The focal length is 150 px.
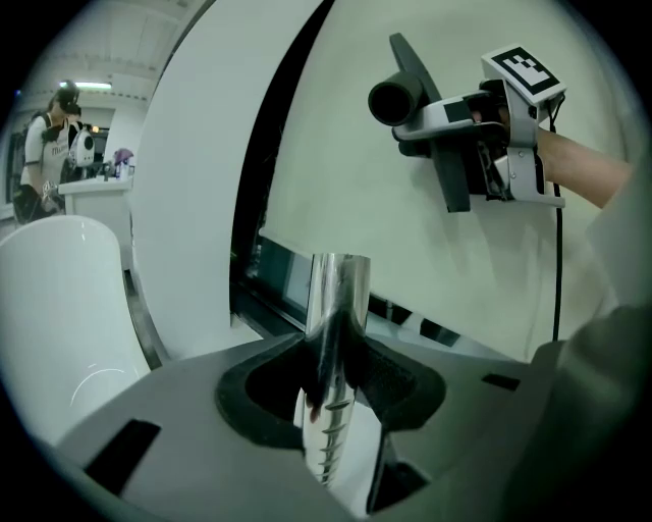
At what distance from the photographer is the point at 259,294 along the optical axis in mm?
484

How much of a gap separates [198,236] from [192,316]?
18.6 centimetres

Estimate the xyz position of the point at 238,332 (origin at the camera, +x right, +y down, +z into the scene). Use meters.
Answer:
(-0.280, 0.231, 0.425)

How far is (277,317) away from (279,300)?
0.059 meters

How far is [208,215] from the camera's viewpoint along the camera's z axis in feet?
0.789

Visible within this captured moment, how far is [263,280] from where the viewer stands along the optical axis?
1.543 feet

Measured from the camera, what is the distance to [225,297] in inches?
13.59

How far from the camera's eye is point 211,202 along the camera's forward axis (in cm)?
23.6

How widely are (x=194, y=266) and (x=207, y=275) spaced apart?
4.0cm

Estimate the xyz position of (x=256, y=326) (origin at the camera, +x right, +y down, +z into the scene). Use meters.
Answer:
(-0.225, 0.212, 0.443)

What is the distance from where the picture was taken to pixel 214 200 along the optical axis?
0.784 ft

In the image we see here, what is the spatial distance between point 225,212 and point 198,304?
213 millimetres

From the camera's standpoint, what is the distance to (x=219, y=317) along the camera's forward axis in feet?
1.131

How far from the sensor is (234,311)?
454 mm
